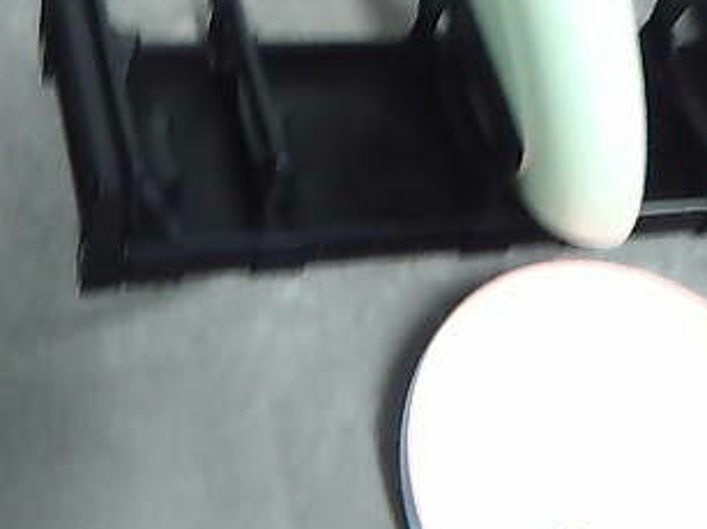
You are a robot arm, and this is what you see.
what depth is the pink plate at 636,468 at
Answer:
452 mm.
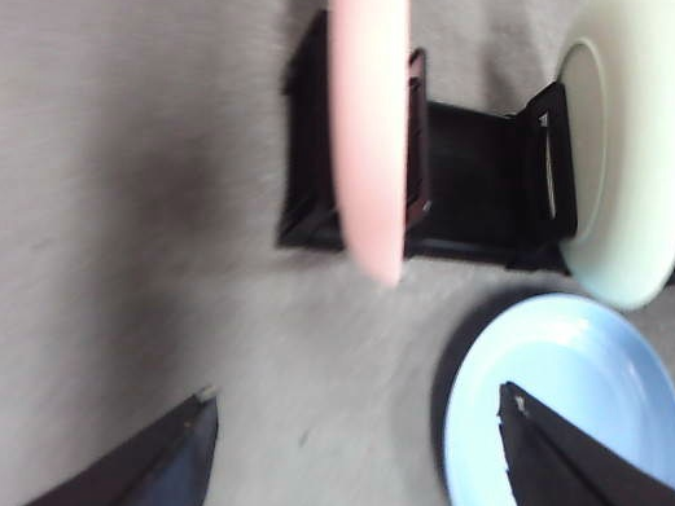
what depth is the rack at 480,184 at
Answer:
429 mm.
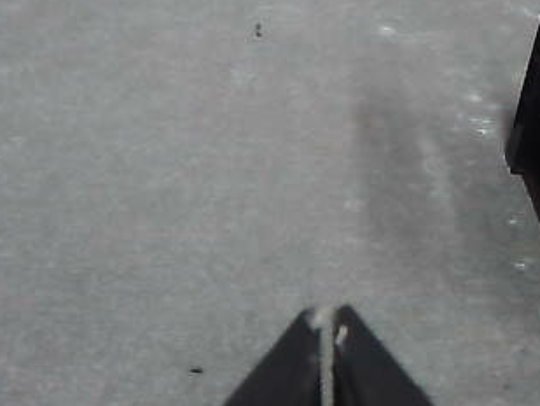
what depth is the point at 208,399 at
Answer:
254 mm.
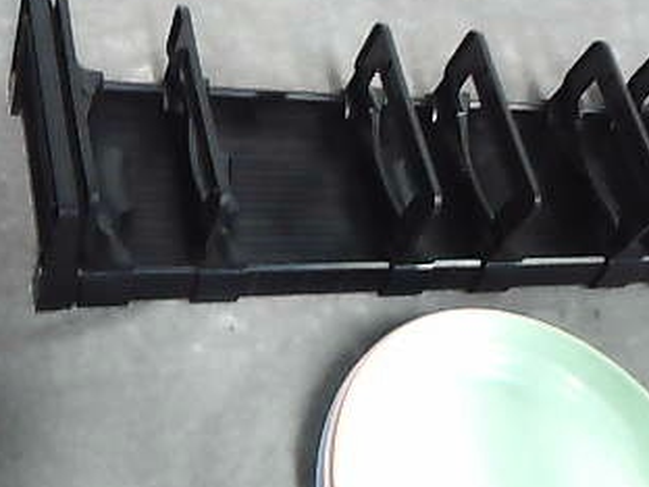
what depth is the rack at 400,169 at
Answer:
478 mm.
